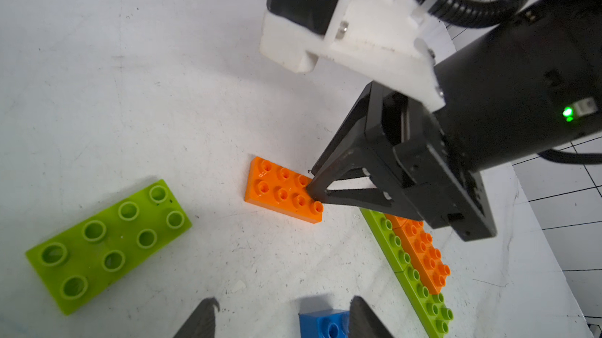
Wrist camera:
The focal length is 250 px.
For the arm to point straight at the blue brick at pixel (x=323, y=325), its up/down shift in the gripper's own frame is 2.4 inches down.
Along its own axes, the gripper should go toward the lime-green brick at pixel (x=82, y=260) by 3.3 inches to the left and 0.1 inches up.
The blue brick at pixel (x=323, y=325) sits 5.9 inches from the camera.
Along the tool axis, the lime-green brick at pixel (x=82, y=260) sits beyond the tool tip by 0.7 inches.
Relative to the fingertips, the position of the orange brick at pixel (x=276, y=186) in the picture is higher.
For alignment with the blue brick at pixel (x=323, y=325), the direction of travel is right.
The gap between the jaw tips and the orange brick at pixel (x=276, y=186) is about 3.6 inches.
